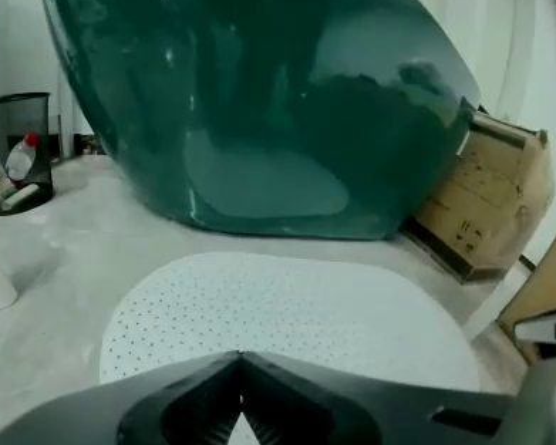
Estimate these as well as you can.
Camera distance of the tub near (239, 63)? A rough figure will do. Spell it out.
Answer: two hundred forty-four millimetres
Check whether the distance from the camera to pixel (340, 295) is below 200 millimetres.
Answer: no
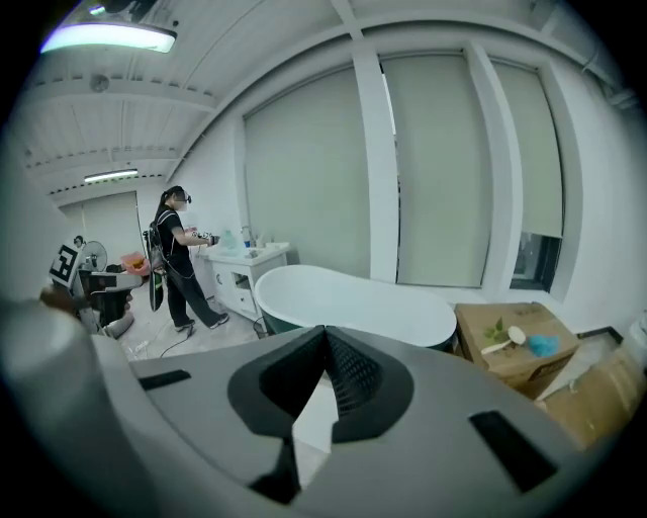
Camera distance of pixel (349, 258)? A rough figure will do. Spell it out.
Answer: one thousand four hundred fifteen millimetres
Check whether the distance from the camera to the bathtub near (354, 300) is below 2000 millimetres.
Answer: yes
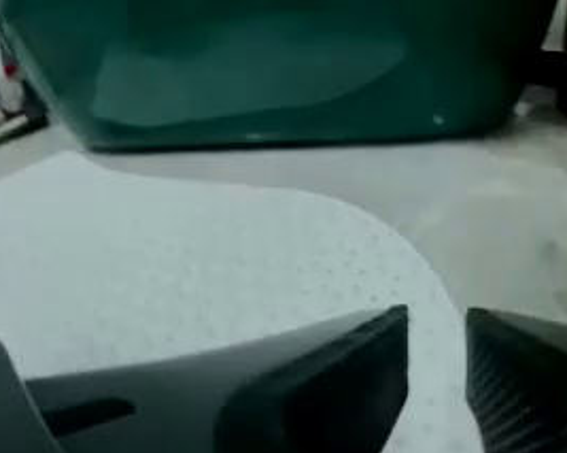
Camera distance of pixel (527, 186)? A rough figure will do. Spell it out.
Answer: two hundred fifty-one millimetres
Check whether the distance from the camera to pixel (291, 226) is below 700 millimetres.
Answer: yes
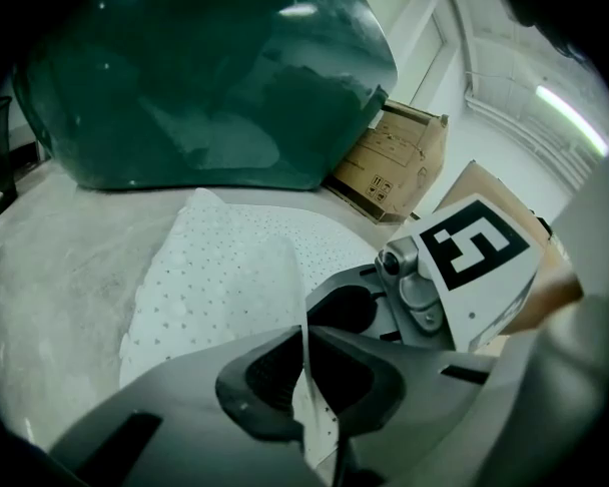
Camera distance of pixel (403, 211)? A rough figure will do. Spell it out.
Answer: eight hundred sixty millimetres
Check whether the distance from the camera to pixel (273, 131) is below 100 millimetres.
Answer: no
